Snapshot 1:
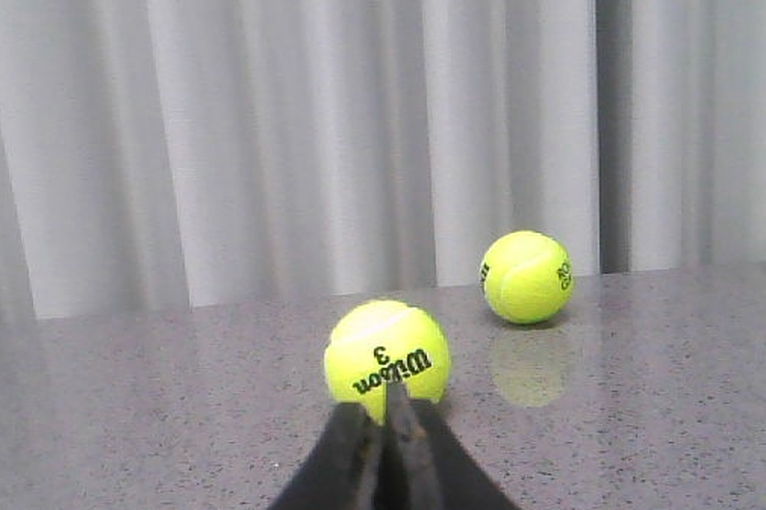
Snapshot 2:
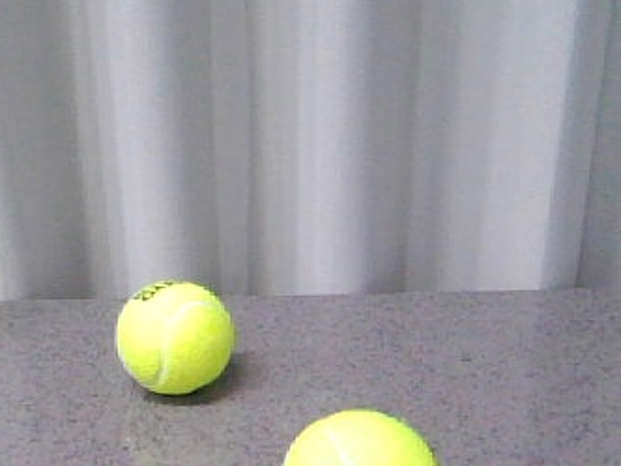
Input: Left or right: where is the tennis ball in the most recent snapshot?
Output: left
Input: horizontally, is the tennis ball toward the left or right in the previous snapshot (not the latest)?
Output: right
